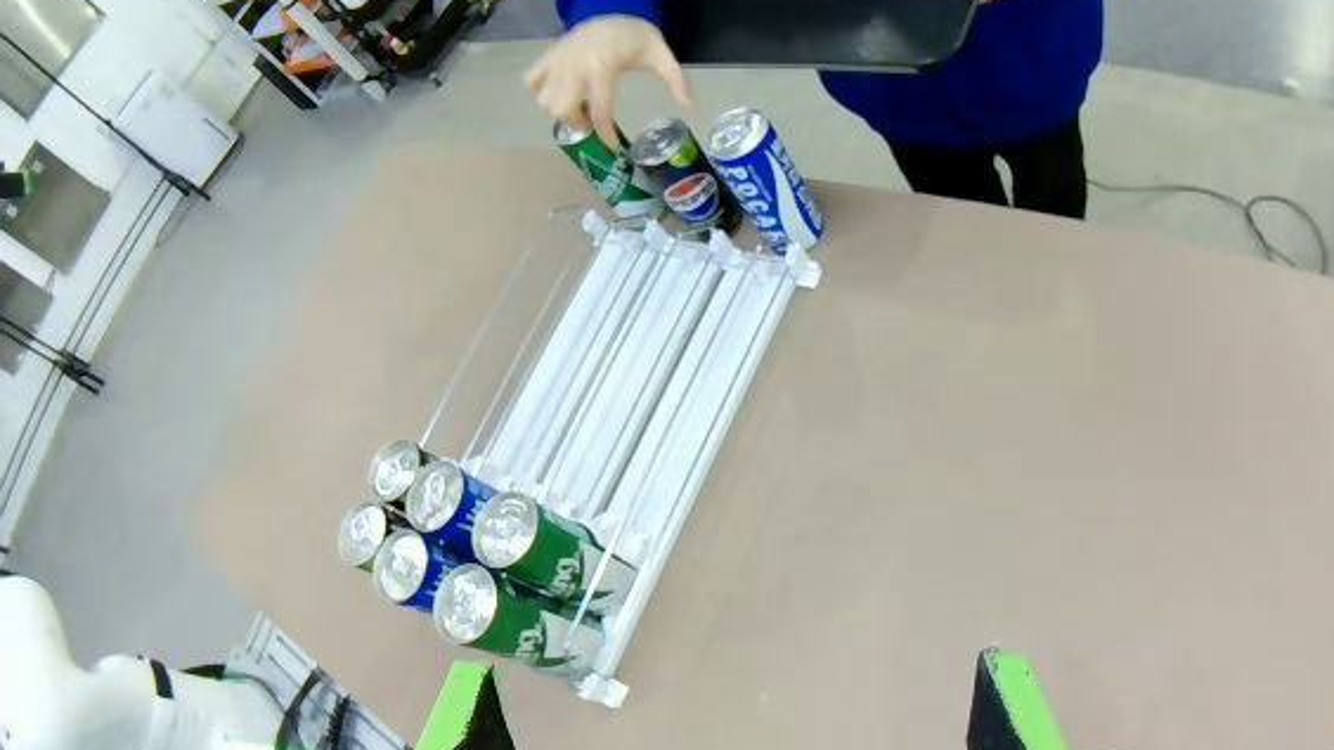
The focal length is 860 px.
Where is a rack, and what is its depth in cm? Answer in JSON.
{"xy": [592, 401], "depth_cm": 72.5}
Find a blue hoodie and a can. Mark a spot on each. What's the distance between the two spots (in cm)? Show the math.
Blue hoodie: at (1018, 81), depth ≈ 87.1 cm
Can: at (748, 152), depth ≈ 61.5 cm
Difference in the image plane ≈ 33.6 cm
Depth difference = 87.1 − 61.5 = 25.6 cm
Total distance = √(difference in the image plane² + depth difference²) = √(33.6² + 25.6²) = 42.2 cm
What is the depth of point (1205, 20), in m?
1.714
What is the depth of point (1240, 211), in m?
1.498
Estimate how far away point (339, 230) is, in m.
1.042
